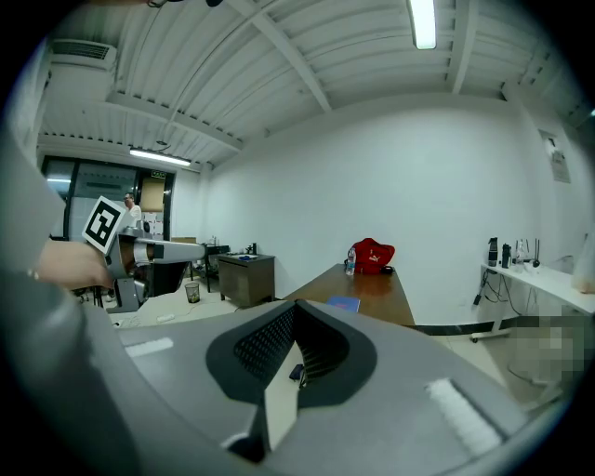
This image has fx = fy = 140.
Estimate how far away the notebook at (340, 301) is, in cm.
64.1
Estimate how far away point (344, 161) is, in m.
1.410
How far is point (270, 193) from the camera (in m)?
1.978
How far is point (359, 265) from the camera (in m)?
1.102
